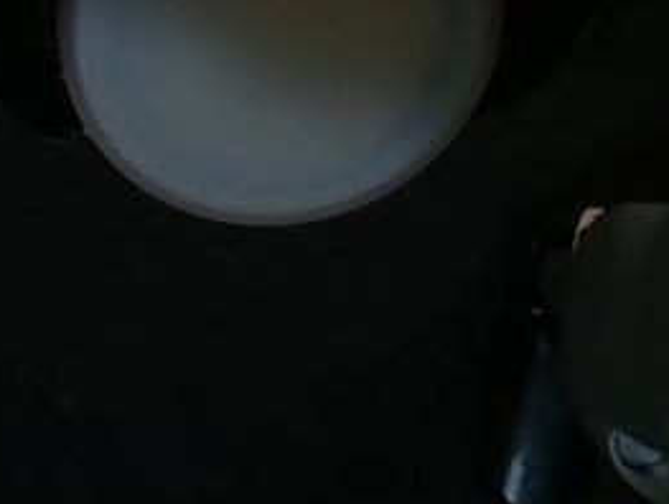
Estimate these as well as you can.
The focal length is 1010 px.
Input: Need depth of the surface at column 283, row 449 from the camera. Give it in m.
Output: 0.55
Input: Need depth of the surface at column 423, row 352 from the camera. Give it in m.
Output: 0.57
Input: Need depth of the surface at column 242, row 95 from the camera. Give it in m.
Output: 0.08
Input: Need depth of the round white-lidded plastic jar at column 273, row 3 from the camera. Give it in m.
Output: 0.08
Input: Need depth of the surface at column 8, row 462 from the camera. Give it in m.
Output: 0.55
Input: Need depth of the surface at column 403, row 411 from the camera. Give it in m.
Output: 0.56
